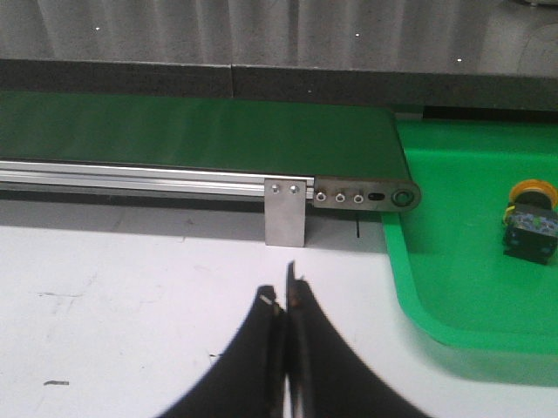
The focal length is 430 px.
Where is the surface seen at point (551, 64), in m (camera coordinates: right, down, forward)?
(0.317, -0.156, 0.499)

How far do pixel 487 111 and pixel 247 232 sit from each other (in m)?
0.32

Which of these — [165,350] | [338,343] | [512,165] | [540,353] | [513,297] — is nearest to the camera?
[338,343]

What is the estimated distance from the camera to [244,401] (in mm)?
65

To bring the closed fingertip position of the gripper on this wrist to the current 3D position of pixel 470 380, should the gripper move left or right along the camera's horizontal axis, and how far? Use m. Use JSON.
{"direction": "right", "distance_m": 0.116}

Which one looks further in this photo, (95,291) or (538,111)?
(538,111)

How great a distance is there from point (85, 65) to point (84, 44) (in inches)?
2.98

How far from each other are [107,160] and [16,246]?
113 mm

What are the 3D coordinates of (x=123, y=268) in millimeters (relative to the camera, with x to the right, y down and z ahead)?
(-124, 57, 349)

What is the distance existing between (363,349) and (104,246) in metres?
0.23

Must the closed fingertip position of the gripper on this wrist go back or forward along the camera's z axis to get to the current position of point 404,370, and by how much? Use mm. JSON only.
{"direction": "forward", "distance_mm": 156}

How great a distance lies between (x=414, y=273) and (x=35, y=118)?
0.38 m

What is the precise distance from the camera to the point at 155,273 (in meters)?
0.34

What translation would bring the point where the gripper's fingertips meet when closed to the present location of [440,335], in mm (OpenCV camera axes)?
(95, 50, 142)

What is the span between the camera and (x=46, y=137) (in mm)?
389

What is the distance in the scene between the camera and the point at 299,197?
1.124 feet

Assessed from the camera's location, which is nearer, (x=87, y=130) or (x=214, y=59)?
(x=87, y=130)

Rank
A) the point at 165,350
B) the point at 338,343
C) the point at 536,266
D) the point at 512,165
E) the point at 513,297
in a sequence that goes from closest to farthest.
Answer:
1. the point at 338,343
2. the point at 165,350
3. the point at 513,297
4. the point at 536,266
5. the point at 512,165

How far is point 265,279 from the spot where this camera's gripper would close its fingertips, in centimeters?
22.5

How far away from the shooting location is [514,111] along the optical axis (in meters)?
0.49

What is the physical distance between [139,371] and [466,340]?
20.0 centimetres

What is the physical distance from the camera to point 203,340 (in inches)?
11.47

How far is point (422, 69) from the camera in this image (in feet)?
1.58

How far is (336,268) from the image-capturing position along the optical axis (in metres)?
0.35

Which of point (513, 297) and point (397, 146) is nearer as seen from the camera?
point (513, 297)

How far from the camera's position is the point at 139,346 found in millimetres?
288

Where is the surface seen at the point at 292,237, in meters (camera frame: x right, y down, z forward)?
(0.014, 0.033, 0.366)
